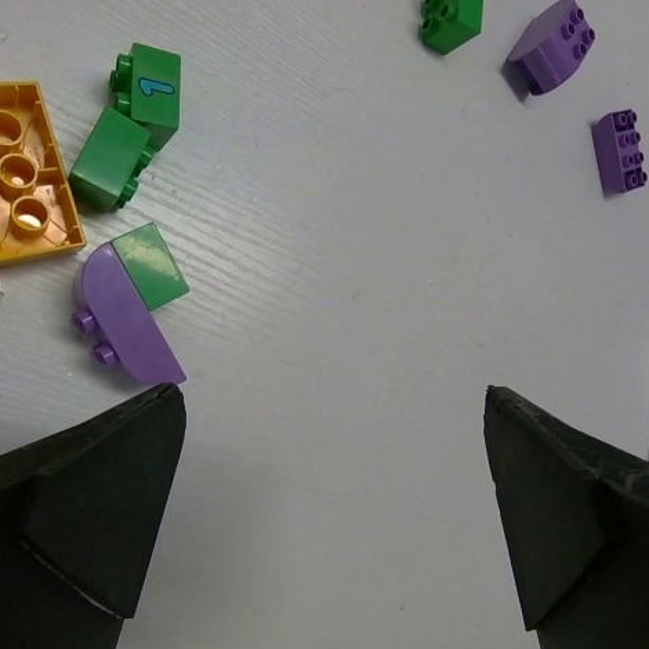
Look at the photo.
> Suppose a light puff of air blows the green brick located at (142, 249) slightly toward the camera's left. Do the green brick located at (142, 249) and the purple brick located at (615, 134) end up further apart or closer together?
further apart
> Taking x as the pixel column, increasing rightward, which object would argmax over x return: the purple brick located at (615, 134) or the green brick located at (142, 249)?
the purple brick
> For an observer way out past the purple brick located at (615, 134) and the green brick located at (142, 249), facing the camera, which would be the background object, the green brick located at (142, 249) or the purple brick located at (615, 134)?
the green brick
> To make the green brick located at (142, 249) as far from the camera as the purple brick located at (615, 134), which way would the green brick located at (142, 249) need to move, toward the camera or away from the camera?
away from the camera
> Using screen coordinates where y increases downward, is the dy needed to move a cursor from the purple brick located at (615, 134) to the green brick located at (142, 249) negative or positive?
positive
